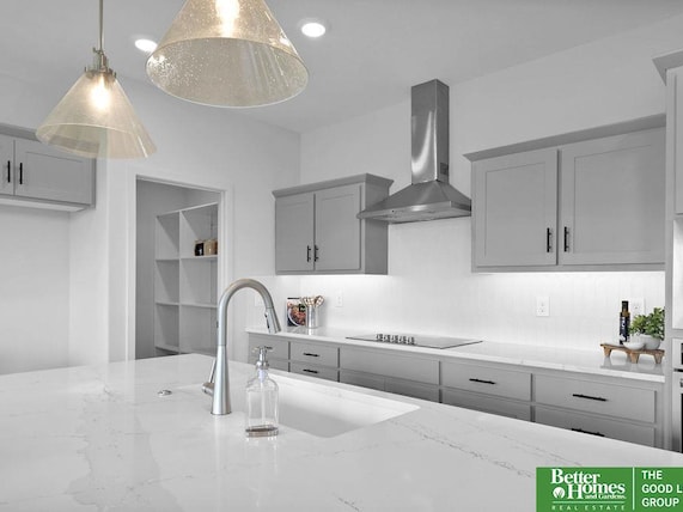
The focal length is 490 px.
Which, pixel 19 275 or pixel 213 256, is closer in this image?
pixel 19 275

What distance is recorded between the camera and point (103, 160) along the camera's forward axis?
3.41 m

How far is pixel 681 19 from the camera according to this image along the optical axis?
9.00 feet

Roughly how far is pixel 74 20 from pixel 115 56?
1.45 feet

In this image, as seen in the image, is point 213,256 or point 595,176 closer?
point 595,176

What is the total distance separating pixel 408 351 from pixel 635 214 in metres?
1.45

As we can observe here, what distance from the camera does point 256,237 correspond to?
4.35 meters

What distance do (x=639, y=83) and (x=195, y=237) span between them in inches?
151

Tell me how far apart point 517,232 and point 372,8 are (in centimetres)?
152

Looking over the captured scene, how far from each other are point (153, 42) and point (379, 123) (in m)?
1.89

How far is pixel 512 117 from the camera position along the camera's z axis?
3.40 m

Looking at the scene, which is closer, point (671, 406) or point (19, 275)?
point (671, 406)

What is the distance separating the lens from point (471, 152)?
11.3ft

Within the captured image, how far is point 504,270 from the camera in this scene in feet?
10.1

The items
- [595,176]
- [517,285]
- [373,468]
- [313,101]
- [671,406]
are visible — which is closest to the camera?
[373,468]

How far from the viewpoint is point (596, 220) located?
8.90 feet

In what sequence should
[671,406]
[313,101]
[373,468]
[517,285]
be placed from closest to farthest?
[373,468], [671,406], [517,285], [313,101]

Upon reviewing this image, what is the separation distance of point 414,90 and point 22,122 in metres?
2.76

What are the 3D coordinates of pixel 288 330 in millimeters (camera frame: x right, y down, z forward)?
(-439, 621, 4093)

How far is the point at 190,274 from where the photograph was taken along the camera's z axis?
496cm

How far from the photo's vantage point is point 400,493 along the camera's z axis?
934 mm

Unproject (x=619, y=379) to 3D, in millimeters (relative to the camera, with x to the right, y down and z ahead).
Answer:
(1294, 578, 2351)

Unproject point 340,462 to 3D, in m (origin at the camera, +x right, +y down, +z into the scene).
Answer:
(0.00, 0.45, 1.08)
